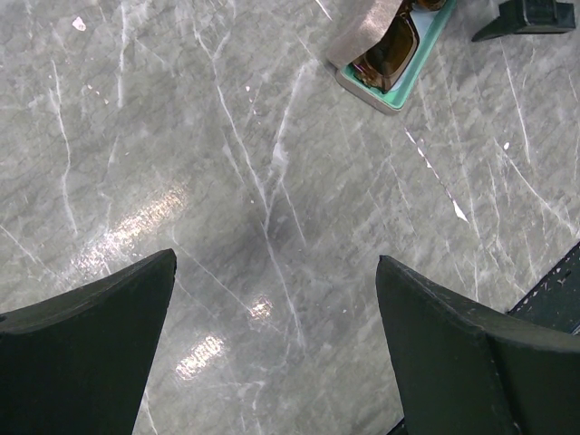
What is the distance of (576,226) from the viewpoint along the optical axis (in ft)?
1.23

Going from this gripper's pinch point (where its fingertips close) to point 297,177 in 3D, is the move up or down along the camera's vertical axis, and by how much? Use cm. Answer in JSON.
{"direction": "up", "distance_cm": 5.4}

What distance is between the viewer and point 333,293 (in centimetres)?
31.3

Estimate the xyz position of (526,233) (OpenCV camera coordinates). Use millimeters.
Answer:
(243, 14, 359)

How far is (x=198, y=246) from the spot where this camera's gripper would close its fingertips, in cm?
15.4

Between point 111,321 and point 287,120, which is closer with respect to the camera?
point 111,321

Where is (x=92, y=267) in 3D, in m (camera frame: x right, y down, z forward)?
(-0.150, 0.037, 0.270)

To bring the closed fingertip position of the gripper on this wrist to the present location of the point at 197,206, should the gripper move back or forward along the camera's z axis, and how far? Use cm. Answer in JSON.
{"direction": "forward", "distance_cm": 13.8}

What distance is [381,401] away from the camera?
322mm

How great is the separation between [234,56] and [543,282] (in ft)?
1.23

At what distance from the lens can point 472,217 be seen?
345mm

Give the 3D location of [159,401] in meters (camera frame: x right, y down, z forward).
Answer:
(-0.102, 0.144, 0.279)

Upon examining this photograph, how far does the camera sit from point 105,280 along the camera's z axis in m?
0.11

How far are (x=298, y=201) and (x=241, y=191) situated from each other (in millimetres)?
50

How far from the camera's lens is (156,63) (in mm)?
282

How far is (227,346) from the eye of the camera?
0.29 meters

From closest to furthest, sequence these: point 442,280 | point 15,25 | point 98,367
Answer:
point 98,367 → point 15,25 → point 442,280

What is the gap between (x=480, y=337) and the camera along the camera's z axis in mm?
69

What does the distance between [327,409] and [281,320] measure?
0.09m

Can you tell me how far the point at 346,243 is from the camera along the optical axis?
0.32m

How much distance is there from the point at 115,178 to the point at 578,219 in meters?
0.46

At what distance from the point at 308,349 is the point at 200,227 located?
0.14 m

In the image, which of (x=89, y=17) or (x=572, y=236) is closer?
(x=89, y=17)

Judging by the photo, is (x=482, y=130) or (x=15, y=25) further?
(x=482, y=130)

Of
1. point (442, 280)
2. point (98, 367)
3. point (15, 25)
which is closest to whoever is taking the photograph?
point (98, 367)

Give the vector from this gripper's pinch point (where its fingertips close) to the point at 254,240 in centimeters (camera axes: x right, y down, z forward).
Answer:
(-2.3, 0.0, 14.8)

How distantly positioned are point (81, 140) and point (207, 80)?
0.11m
